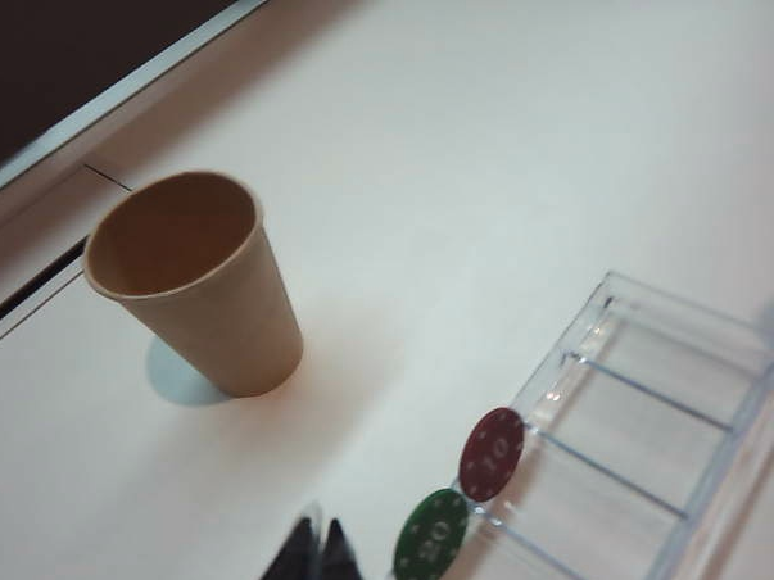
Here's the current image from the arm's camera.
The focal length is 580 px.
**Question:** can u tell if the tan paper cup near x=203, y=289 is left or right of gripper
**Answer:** left

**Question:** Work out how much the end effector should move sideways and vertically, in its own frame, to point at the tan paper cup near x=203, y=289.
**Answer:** left: 56 millimetres, down: 20 millimetres

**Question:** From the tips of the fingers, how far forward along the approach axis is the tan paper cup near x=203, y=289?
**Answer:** 130 millimetres

